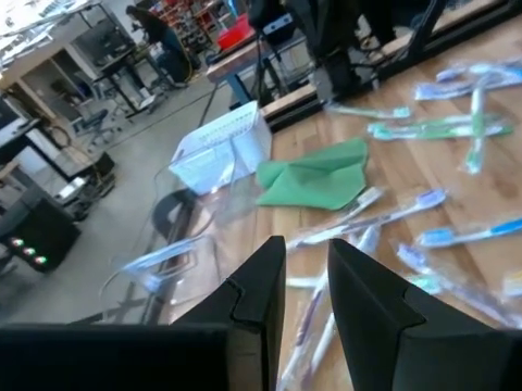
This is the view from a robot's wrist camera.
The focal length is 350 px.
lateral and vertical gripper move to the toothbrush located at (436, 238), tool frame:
6.2 inches to the right, then 4.3 inches down
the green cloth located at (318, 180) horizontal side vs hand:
Right
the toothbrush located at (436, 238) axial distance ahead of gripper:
9.3 inches
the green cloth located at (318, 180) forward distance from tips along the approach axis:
16.7 inches
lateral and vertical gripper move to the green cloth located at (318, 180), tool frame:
2.1 inches to the right, then 4.1 inches down
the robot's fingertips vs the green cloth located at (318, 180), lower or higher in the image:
Lower
